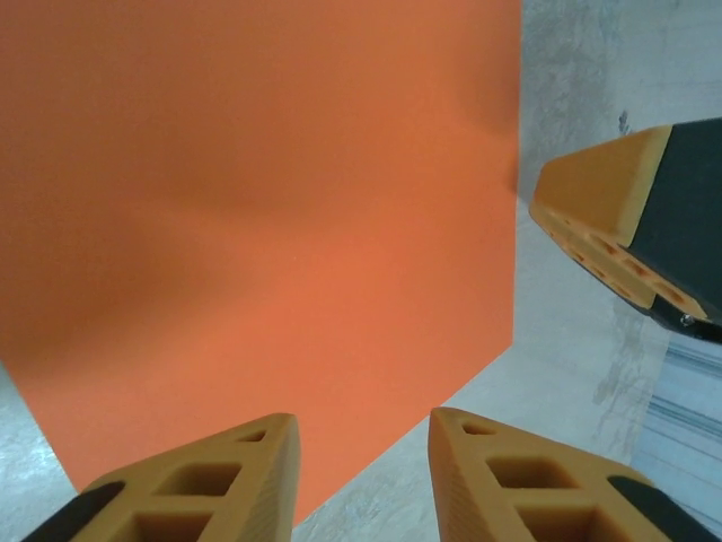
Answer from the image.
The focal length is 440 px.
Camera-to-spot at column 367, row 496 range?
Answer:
~18.8 cm
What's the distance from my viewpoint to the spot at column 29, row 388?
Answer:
~9.5 cm
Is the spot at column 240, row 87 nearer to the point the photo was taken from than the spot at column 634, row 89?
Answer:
yes
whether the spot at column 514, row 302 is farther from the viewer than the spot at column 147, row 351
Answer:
yes
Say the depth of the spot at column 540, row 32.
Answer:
~18.8 cm
